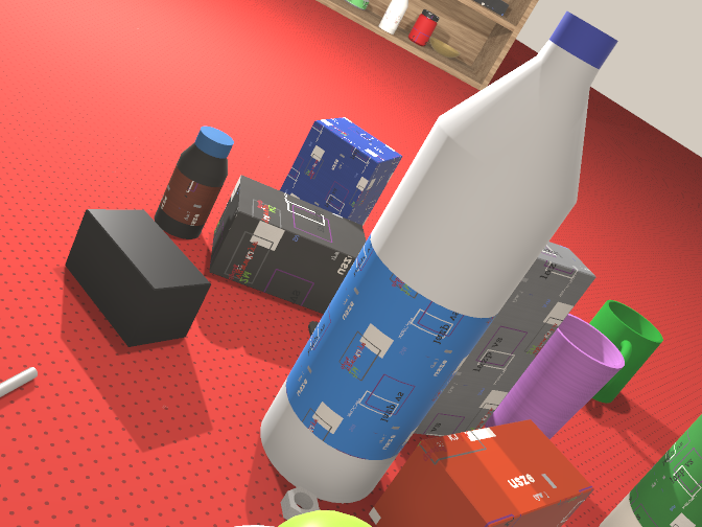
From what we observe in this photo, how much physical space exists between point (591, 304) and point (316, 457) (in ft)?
2.29

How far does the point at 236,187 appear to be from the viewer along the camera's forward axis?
641 millimetres

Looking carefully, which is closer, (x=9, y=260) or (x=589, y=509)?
(x=9, y=260)

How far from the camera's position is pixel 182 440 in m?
0.44

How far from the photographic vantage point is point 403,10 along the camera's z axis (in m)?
2.18

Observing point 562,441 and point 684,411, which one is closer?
point 562,441

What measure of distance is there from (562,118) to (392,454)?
0.740ft

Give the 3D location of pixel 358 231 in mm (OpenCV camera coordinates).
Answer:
(7, -29, 667)

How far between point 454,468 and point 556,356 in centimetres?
17.1

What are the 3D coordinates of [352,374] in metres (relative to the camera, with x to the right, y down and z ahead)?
(0.001, 0.064, 0.415)

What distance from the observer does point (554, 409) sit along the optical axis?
56.7 centimetres

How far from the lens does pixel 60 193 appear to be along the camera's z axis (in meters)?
0.60

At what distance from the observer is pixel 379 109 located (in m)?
1.40

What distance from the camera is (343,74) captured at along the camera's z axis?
149.3 cm

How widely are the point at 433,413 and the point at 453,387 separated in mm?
28

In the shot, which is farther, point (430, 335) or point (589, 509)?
point (589, 509)

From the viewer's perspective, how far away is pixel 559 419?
574 mm
